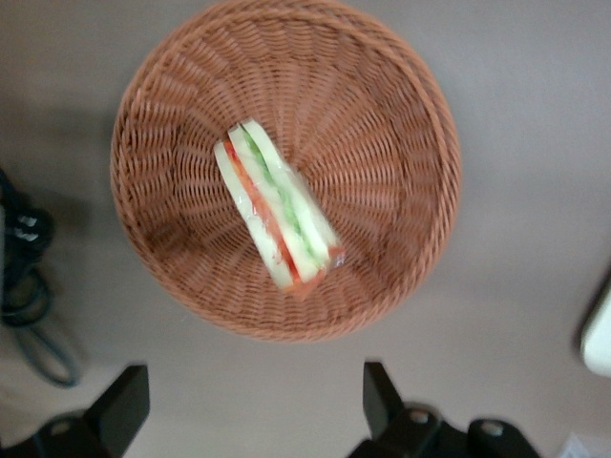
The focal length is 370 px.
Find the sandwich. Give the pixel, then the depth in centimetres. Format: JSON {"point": [278, 218], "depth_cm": 27}
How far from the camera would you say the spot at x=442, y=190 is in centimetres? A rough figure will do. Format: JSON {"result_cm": 30}
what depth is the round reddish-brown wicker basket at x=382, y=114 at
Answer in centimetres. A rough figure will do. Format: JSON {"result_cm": 33}
